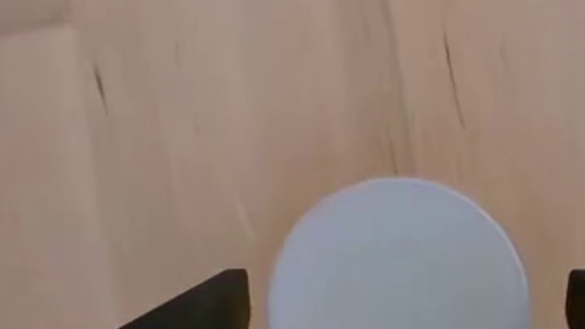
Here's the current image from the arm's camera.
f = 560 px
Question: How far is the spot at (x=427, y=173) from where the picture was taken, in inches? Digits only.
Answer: 6.1

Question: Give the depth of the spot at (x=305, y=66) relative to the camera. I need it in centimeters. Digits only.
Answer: 16.2

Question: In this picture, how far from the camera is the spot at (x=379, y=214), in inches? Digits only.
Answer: 3.6

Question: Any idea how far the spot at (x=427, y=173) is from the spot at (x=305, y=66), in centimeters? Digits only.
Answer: 4.6

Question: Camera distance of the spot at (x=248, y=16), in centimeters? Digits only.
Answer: 16.5

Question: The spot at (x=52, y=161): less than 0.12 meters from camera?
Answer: Nope.

